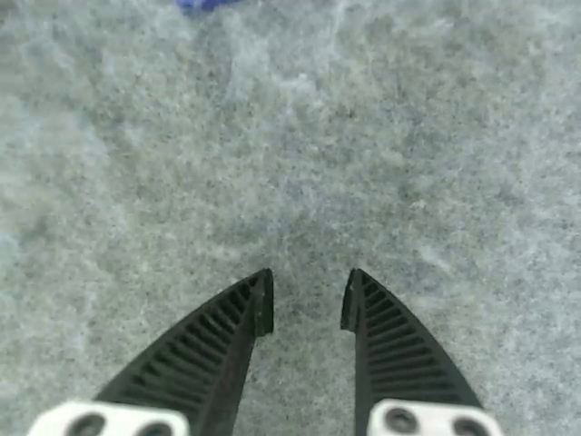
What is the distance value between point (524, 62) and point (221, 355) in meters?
0.138

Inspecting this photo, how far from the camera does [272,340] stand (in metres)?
0.133

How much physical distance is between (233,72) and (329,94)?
0.031m

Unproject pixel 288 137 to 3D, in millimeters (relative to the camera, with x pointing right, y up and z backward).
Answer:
(1, 24, -131)

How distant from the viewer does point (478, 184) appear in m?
0.143

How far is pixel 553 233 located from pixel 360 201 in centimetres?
7.2

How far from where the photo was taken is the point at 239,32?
12.8 cm

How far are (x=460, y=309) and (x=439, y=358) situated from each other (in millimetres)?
62

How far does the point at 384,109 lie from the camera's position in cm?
13.7

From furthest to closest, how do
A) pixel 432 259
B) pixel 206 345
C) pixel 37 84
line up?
pixel 432 259
pixel 37 84
pixel 206 345

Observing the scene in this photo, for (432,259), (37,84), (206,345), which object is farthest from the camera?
(432,259)

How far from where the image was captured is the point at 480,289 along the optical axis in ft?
0.472

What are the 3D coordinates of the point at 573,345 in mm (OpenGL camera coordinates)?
(105, -48, -151)

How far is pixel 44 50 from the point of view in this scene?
12.0cm

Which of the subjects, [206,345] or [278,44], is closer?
[206,345]

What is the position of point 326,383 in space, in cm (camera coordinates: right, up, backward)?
(1.3, -5.6, -13.7)

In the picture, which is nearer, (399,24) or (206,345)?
(206,345)

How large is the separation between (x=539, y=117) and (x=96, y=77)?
14.7 centimetres

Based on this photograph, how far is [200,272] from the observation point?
0.423ft

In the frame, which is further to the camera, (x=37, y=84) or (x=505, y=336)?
(x=505, y=336)

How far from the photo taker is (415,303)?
0.141 metres

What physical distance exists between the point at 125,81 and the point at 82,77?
0.040 ft

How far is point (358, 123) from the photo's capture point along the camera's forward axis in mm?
135
